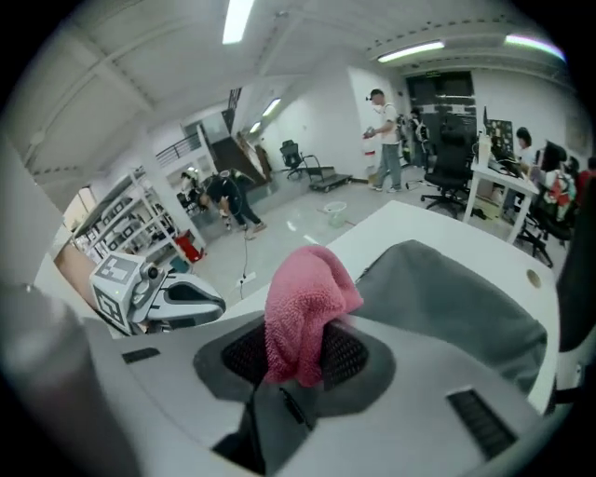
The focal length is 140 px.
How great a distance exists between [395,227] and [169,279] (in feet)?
1.699

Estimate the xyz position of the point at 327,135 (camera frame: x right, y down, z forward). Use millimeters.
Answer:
(736, -2592, 2891)

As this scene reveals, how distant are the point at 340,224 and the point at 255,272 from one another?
1.228 metres

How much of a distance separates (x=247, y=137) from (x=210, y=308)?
21.873 ft

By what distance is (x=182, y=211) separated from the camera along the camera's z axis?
2260mm

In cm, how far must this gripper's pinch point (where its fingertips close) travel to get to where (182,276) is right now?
19.9

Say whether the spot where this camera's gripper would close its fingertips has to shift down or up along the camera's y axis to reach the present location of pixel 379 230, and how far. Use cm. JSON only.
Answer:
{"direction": "up", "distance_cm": 8.6}

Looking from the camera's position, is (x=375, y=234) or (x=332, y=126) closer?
(x=375, y=234)

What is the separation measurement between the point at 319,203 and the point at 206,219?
2454 millimetres

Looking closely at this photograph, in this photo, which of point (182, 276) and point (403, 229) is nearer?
point (182, 276)

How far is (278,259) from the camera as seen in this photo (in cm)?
166.2

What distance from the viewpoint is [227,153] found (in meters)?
5.056

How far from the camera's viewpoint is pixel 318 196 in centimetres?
295.9

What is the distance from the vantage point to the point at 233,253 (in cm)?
207.9

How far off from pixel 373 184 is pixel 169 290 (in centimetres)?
325.0

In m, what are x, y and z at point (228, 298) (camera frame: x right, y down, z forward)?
(-0.731, 0.601, 1.368)

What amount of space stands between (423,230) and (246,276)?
1.648 metres

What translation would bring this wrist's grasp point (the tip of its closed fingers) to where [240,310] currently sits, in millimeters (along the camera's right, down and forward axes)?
(-116, 96, 173)

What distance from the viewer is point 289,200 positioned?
331.0cm

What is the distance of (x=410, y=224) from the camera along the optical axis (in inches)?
13.10

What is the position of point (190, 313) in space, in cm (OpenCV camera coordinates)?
(-13.6, 9.1, 14.3)

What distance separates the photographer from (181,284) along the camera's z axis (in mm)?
174

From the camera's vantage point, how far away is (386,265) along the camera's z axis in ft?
0.524

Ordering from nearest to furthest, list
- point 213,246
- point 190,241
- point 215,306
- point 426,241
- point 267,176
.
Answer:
point 215,306, point 426,241, point 190,241, point 213,246, point 267,176

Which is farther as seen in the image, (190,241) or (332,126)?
(332,126)

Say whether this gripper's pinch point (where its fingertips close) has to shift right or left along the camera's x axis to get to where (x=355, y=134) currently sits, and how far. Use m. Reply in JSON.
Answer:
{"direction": "right", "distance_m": 1.181}

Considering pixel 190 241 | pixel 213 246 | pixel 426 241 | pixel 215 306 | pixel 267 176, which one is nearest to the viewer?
pixel 215 306
